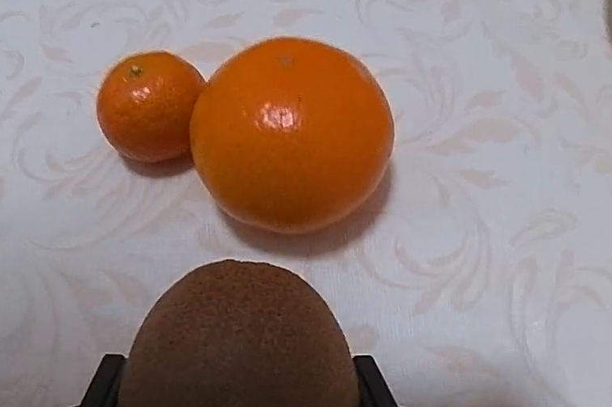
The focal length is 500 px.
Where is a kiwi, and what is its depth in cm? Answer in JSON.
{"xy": [240, 386], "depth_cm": 8.7}
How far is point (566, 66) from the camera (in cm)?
16.5
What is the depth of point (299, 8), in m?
0.191
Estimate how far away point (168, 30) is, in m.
0.195
